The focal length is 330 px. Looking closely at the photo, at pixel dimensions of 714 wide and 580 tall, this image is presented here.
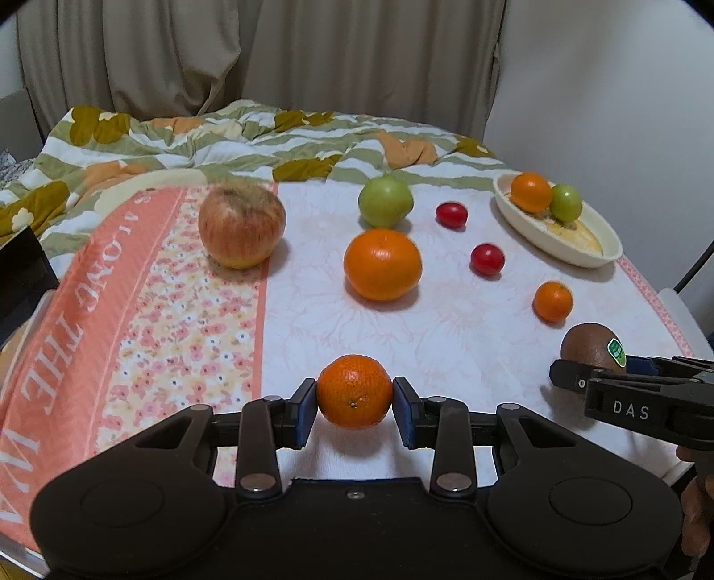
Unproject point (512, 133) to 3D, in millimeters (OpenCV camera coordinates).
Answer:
(634, -728, 1114)

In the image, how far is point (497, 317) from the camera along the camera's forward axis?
0.863 feet

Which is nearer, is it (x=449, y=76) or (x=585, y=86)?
(x=585, y=86)

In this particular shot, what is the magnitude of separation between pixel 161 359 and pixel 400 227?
25.2 cm

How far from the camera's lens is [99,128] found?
2.236ft

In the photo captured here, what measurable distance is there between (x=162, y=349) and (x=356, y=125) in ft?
3.57

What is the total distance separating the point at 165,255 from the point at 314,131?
91.4 cm

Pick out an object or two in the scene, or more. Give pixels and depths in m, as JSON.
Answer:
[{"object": "small mandarin", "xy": [354, 391], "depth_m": 0.136}, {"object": "flowered tablecloth", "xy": [178, 312], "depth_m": 0.226}, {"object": "striped blanket", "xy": [268, 134], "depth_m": 0.967}, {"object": "green apple", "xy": [384, 201], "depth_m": 0.296}, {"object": "large orange", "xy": [382, 263], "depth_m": 0.233}, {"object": "counter", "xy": [446, 321], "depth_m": 0.254}]

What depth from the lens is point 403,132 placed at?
1092 mm

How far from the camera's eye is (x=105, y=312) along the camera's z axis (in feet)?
0.70

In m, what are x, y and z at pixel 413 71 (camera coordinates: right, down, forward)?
(0.248, -1.062, 1.178)

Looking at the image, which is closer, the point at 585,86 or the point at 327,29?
the point at 585,86

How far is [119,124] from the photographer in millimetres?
711

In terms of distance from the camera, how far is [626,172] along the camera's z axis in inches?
25.74

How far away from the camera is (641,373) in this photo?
0.568 ft

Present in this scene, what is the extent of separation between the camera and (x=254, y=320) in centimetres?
23.1

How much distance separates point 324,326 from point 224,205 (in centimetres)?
11.5

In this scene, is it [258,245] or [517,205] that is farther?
[517,205]
